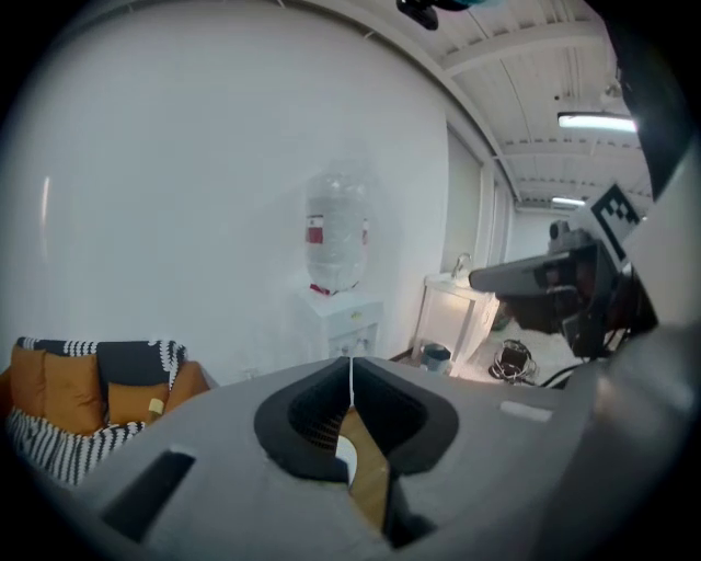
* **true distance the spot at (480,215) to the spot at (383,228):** 8.2 feet
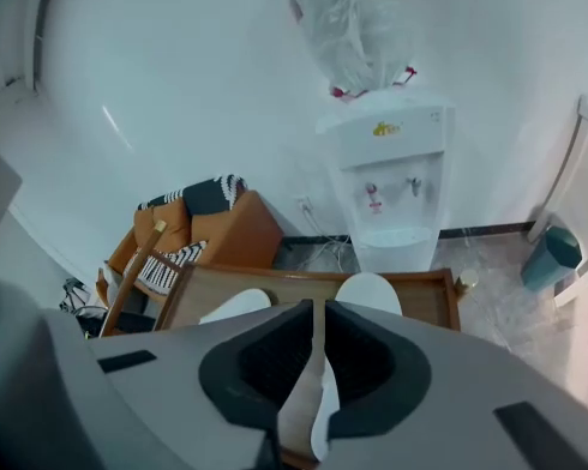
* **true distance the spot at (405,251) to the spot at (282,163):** 2.0 feet
